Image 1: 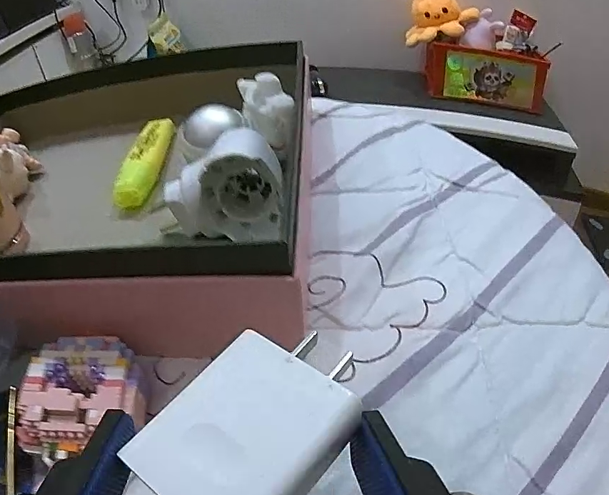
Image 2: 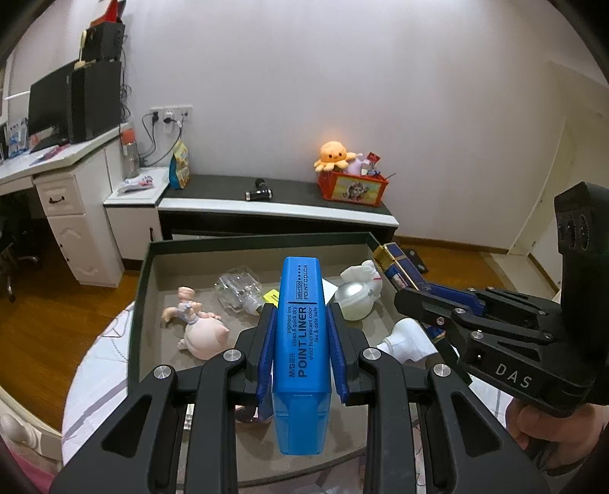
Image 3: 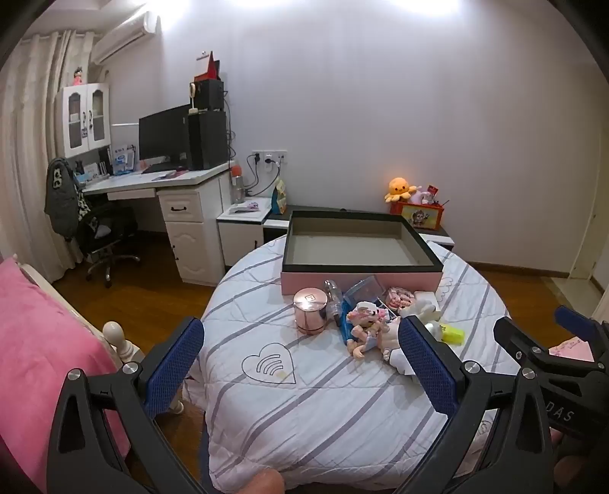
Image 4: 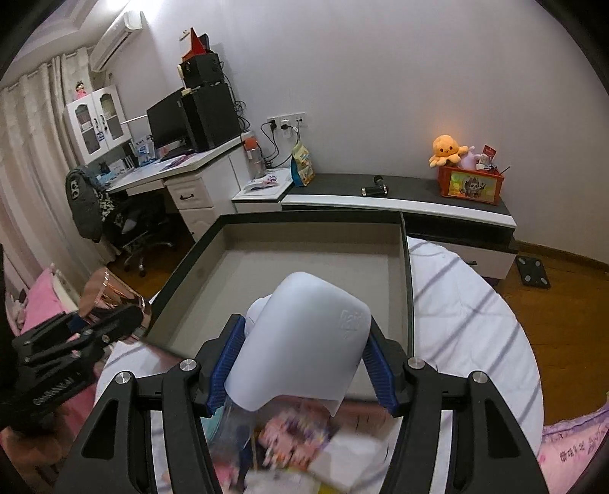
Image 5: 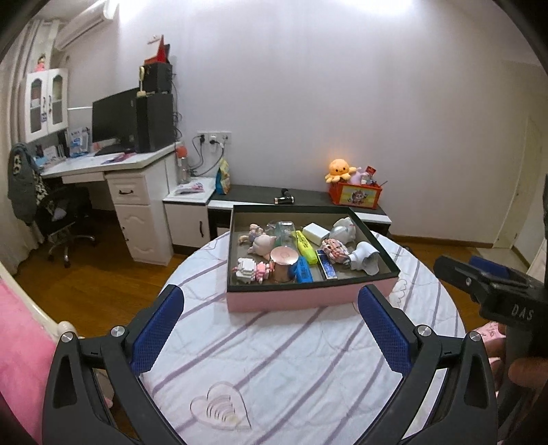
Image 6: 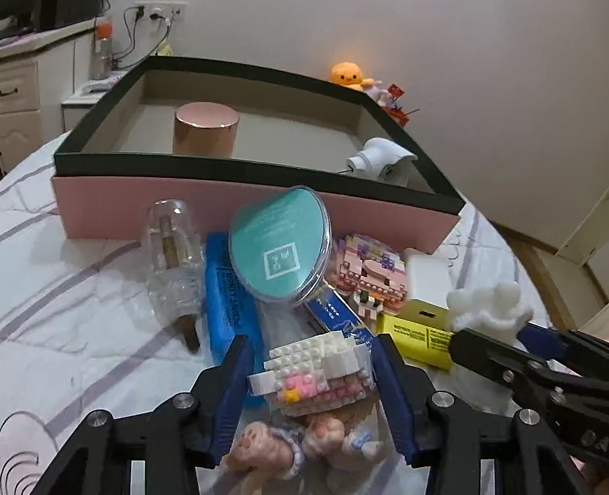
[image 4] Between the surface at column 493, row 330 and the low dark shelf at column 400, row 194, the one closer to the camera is the surface at column 493, row 330.
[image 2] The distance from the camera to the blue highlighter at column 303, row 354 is 0.09 m.
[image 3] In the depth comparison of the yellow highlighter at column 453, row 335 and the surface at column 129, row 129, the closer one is the yellow highlighter at column 453, row 335.
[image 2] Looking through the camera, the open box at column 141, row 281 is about 0.18 m away.
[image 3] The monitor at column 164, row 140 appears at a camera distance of 1.38 m.
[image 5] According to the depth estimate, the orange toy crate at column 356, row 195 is 1.30 m from the camera.
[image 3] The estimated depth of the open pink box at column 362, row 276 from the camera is 0.36 m.
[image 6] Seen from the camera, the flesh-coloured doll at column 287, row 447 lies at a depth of 0.09 m.
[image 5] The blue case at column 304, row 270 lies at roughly 0.35 m from the camera.
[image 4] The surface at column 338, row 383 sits 0.09 m from the camera.
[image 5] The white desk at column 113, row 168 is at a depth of 0.93 m.
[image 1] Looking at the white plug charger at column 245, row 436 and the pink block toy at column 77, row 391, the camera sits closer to the white plug charger.
